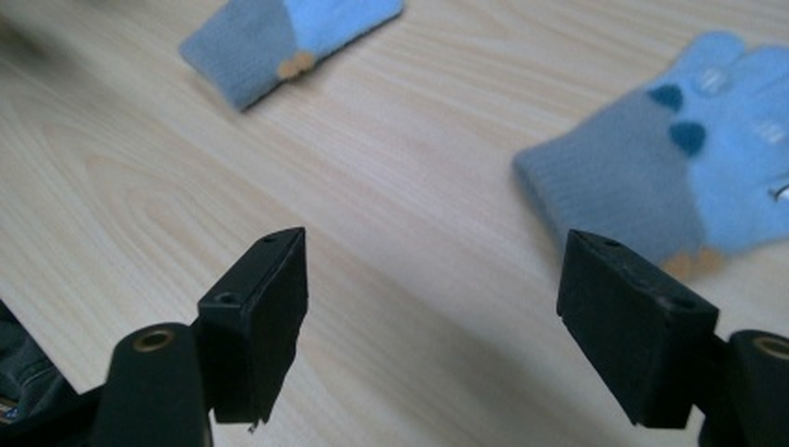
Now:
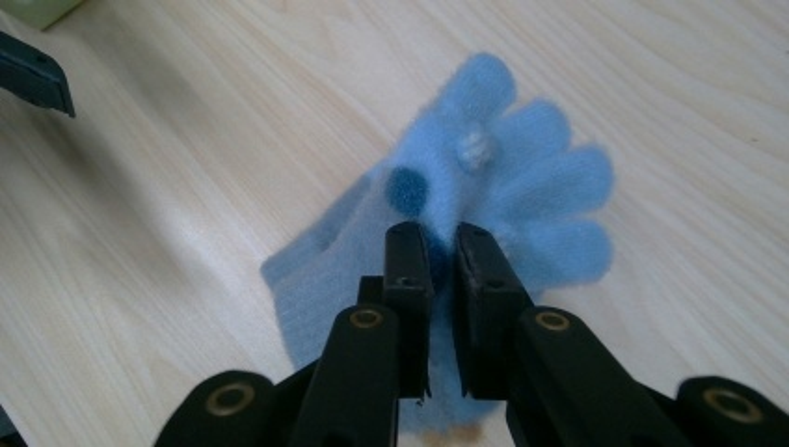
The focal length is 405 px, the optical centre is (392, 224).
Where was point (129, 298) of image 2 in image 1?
[70, 124]
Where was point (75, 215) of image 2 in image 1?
[28, 83]
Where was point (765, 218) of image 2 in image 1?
out of view
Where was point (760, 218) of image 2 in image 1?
out of view
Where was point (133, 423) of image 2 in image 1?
[66, 211]
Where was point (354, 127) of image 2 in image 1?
out of view
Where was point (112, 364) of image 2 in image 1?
[51, 173]
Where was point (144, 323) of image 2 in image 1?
[82, 136]
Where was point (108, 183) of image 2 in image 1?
[58, 57]
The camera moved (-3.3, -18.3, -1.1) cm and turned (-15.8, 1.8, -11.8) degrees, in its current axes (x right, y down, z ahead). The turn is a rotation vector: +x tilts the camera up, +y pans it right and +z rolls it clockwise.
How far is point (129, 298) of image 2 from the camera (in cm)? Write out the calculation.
In image 1: (70, 124)
Lens distortion: small
With the camera's turn undone = (70, 124) rotated by (15.8, -1.8, 11.8) degrees = (44, -92)
Parallax in y = -92 - 298 = -390 px
Pixels from centre = -92 - 224 = -316 px
Depth = (focal length * move down - pixels from centre * move ahead) / parallax = (405 * (-18.3) - (-316) * (-1.1)) / (-390) = (-7411.5 - 347.6) / (-390) = -7759.1 / (-390) = 19.9 cm
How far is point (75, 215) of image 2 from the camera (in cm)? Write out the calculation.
In image 1: (28, 83)
Lens distortion: small
With the camera's turn undone = (28, 83) rotated by (15.8, -1.8, 11.8) degrees = (-10, -163)
Parallax in y = -163 - 215 = -378 px
Pixels from centre = -163 - 224 = -387 px
Depth = (focal length * move down - pixels from centre * move ahead) / parallax = (405 * (-18.3) - (-387) * (-1.1)) / (-378) = (-7411.5 - 425.7) / (-378) = -7837.2 / (-378) = 20.7 cm
